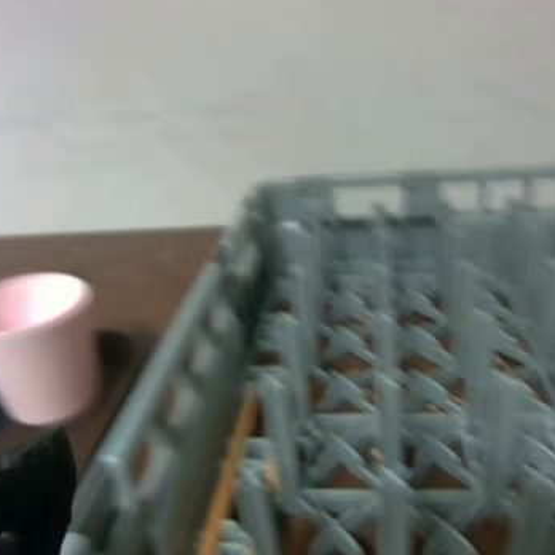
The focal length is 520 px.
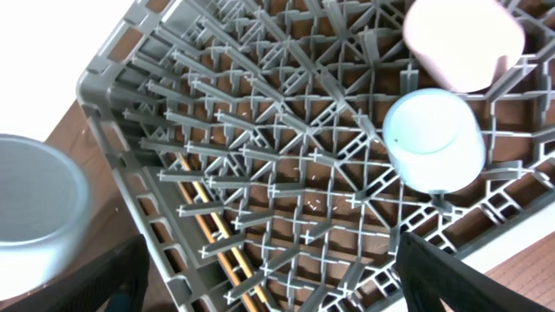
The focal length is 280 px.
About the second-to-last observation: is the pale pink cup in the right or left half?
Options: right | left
left
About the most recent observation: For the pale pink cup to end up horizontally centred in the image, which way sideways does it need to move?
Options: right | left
left
